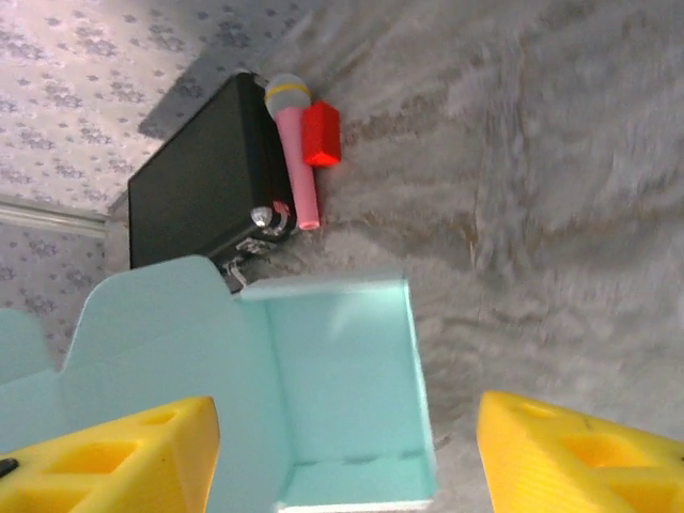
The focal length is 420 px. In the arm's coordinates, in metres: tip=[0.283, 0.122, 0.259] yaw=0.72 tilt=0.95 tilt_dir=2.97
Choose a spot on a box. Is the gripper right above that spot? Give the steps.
Box: pixel (342, 395)
Going straight down, the gripper lands at: (594, 373)
Gap right in the image ~ -0.140 m
Gap up in the image ~ -0.012 m
Image right, in the arm's axes = (cos(yaw), sin(yaw)) = (cos(0.72), sin(0.72)) = (0.752, 0.659)
Image up, in the arm's axes = (-sin(yaw), cos(yaw)) = (-0.659, 0.752)
Move = gap right * image right + gap up * image up = -0.140 * (0.752, 0.659) + (-0.012) * (-0.659, 0.752) = (-0.097, -0.101) m
New position = tip + move = (0.283, 0.122) + (-0.097, -0.101) = (0.186, 0.021) m
Length of the move = sqrt((-0.097)**2 + (-0.101)**2) = 0.140 m
Lined up (within 0.02 m)? 0.140 >= 0.02, so no
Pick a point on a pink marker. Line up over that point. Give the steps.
Pink marker: pixel (294, 150)
Going straight down, the gripper lands at: (594, 373)
Gap right in the image ~ -0.245 m
Gap up in the image ~ 0.233 m
Image right, in the arm's axes = (cos(yaw), sin(yaw)) = (cos(0.72), sin(0.72)) = (0.752, 0.659)
Image up, in the arm's axes = (-sin(yaw), cos(yaw)) = (-0.659, 0.752)
Move = gap right * image right + gap up * image up = -0.245 * (0.752, 0.659) + 0.233 * (-0.659, 0.752) = (-0.338, 0.014) m
New position = tip + move = (0.283, 0.122) + (-0.338, 0.014) = (-0.055, 0.136) m
Length of the move = sqrt((-0.338)**2 + 0.014**2) = 0.338 m
Lined up already (within 0.02 m)? 0.338 >= 0.02, so no
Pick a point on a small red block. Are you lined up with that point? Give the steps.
Small red block: pixel (321, 134)
Going straight down, the gripper lands at: (594, 373)
Gap right in the image ~ -0.205 m
Gap up in the image ~ 0.237 m
Image right, in the arm's axes = (cos(yaw), sin(yaw)) = (cos(0.72), sin(0.72)) = (0.752, 0.659)
Image up, in the arm's axes = (-sin(yaw), cos(yaw)) = (-0.659, 0.752)
Move = gap right * image right + gap up * image up = -0.205 * (0.752, 0.659) + 0.237 * (-0.659, 0.752) = (-0.310, 0.043) m
New position = tip + move = (0.283, 0.122) + (-0.310, 0.043) = (-0.027, 0.165) m
Length of the move = sqrt((-0.310)**2 + 0.043**2) = 0.313 m
Lined up (within 0.02 m)? 0.313 >= 0.02, so no
